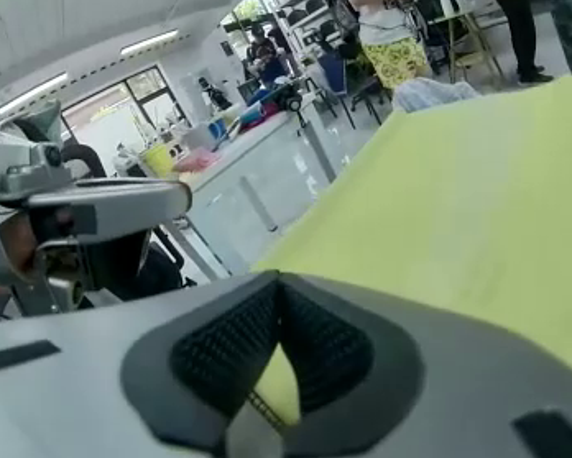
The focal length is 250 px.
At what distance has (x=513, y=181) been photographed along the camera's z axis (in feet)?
0.782

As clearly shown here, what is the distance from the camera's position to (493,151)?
0.284m

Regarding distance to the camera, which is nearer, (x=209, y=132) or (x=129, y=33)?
(x=209, y=132)

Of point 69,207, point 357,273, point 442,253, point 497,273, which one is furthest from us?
point 357,273

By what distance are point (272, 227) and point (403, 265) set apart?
1.467m

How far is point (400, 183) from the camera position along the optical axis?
1.224 ft

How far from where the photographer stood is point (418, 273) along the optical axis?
255 millimetres

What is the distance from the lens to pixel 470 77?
180.4 centimetres

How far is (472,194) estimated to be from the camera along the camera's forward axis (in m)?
0.270

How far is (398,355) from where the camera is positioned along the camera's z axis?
2.98 inches

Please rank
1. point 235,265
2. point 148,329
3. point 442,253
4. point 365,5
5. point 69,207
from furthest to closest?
1. point 365,5
2. point 235,265
3. point 442,253
4. point 69,207
5. point 148,329

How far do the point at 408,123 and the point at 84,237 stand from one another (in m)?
0.575

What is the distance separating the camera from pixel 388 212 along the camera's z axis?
345 mm

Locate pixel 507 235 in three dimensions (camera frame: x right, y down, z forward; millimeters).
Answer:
(224, 21, 211)

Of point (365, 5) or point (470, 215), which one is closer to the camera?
point (470, 215)

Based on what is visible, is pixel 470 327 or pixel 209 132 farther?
pixel 209 132

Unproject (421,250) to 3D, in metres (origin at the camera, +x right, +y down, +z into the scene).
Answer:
(0.153, 0.030, 0.270)

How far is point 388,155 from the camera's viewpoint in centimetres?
44.3

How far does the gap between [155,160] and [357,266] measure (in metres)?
0.564

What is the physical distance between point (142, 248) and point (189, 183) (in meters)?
0.388

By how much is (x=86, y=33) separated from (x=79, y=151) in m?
3.622

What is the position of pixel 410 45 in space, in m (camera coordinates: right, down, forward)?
(0.717, -0.983, 1.038)

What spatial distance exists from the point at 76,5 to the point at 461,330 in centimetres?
373.3
